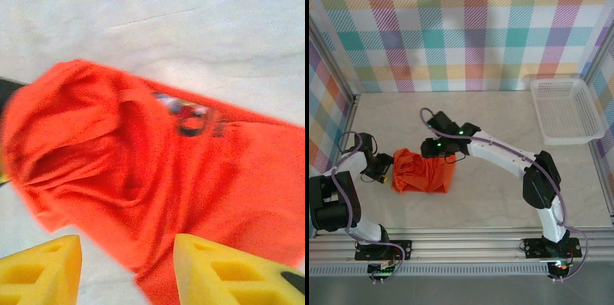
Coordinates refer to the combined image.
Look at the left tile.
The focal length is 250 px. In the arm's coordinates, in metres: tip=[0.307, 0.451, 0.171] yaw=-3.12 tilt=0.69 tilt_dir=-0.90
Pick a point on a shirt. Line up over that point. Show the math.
Shirt: pixel (164, 171)
Spot straight below the gripper: (196, 205)
Gap right in the image ≈ -0.023 m
Gap up in the image ≈ 0.029 m
Image right, in the arm's axes = (cos(yaw), sin(yaw)) = (cos(-3.12), sin(-3.12)) = (-1.000, -0.022)
Image up, in the arm's axes = (-sin(yaw), cos(yaw)) = (0.022, -1.000)
Move = gap right * image right + gap up * image up = -0.023 * (-1.000, -0.022) + 0.029 * (0.022, -1.000) = (0.024, -0.028) m
Target = tip + move = (0.307, 0.451) + (0.024, -0.028) = (0.331, 0.423) m
Length of the move = sqrt(0.024^2 + (-0.028)^2) = 0.037 m
Lined up already (within 0.02 m)? 0.037 >= 0.02, so no
